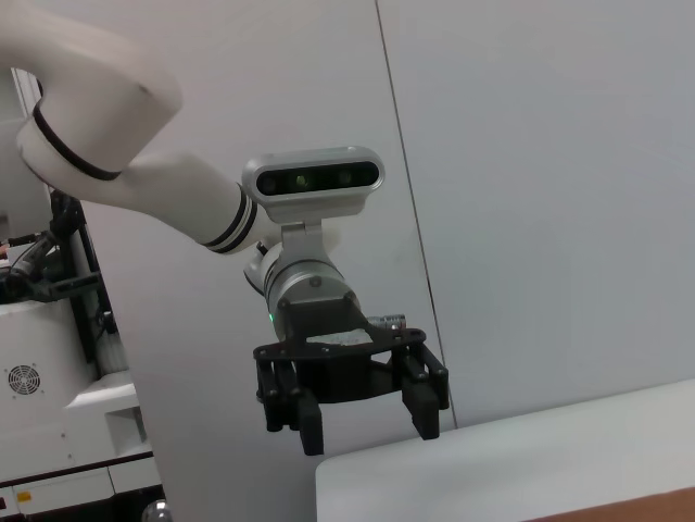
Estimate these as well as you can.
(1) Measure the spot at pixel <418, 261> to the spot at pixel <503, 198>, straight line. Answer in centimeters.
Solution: 13.8 cm
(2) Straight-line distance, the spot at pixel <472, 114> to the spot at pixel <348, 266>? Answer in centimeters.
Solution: 25.0 cm
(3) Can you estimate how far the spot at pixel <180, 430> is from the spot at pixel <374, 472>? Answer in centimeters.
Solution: 26.8 cm
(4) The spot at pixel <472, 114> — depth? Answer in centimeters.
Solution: 83.7 cm
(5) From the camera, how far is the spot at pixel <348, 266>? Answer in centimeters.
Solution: 84.6 cm
